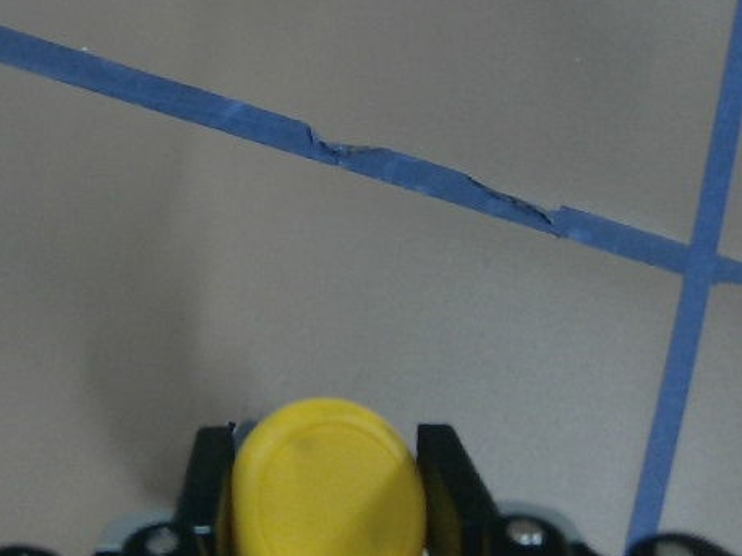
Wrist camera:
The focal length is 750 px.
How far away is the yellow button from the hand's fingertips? That's about 1.1 cm.
